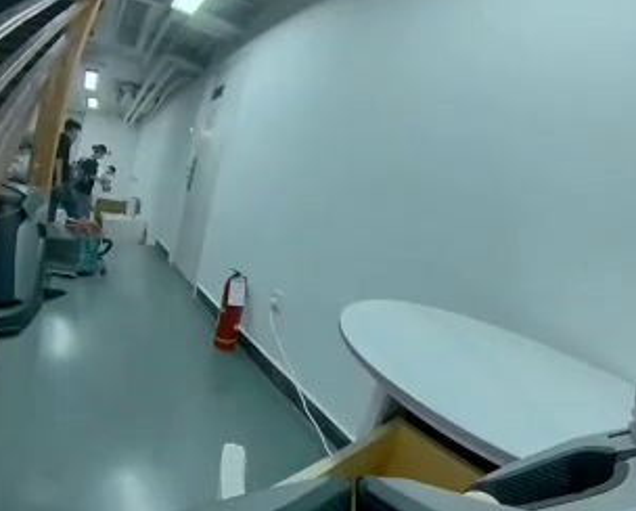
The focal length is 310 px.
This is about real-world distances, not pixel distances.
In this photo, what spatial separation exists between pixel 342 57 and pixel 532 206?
1264 millimetres

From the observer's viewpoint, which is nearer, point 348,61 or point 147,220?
point 348,61

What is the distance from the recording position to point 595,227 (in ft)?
2.04

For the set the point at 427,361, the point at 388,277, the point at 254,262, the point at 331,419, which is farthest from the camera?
the point at 254,262

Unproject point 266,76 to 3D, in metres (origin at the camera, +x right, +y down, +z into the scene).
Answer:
(-0.377, -1.291, 2.215)

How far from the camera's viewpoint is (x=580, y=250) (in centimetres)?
64.4

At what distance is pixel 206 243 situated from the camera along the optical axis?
8.570 ft

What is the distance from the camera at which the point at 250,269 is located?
193.8 centimetres

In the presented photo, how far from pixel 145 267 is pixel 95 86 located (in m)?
3.54

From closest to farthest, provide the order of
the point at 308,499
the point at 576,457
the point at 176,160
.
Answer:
the point at 308,499, the point at 576,457, the point at 176,160

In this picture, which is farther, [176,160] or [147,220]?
[147,220]

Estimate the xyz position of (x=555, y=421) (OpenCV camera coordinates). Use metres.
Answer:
(0.255, 0.170, 0.254)

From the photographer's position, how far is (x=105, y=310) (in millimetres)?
1967

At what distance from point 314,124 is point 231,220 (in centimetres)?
96.7

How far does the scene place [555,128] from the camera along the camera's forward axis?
0.73 metres

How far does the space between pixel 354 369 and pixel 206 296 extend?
5.541 feet

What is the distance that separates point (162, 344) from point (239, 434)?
2.788 feet

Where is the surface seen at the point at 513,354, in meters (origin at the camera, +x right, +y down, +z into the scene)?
(0.344, 0.165, 0.476)

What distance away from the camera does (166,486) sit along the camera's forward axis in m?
0.82

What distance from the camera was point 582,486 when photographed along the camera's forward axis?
116mm

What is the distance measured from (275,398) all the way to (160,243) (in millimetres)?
3376

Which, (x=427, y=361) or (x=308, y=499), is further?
(x=427, y=361)

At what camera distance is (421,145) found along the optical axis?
1087 mm
